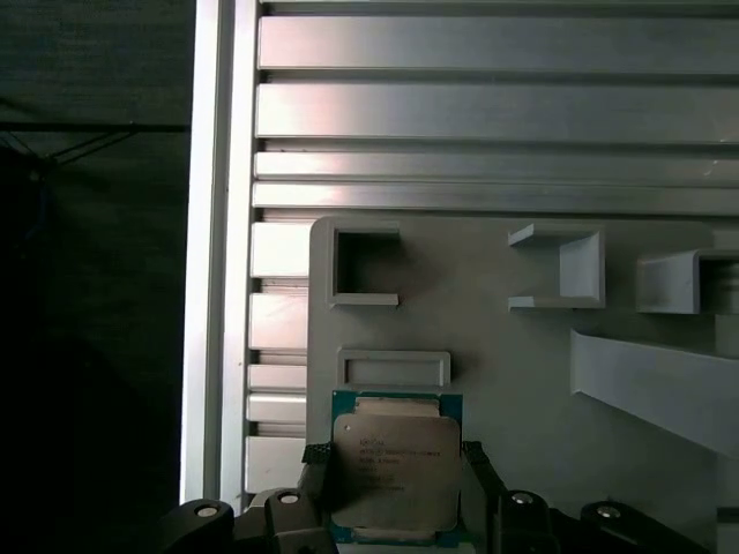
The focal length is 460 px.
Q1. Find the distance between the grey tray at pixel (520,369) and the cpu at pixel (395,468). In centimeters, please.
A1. The distance is about 11.8 cm.

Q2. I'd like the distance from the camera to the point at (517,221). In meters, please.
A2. Estimated at 0.247 m.

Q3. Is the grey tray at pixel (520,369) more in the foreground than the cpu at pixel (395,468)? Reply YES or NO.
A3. NO

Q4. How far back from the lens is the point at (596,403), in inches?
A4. Looks like 9.5 in.

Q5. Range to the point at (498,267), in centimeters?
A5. Close to 24.6 cm.

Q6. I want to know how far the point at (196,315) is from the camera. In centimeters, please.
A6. It's 25.6 cm away.

